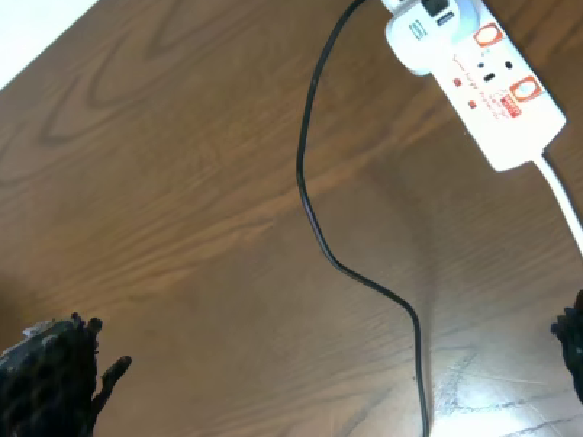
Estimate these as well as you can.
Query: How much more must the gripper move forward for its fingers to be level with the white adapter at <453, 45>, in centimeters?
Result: Around 31 cm.
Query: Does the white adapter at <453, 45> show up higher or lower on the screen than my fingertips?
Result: Higher.
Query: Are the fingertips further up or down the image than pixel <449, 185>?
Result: Down.
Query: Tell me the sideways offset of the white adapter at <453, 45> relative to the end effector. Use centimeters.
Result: 11 cm to the right.
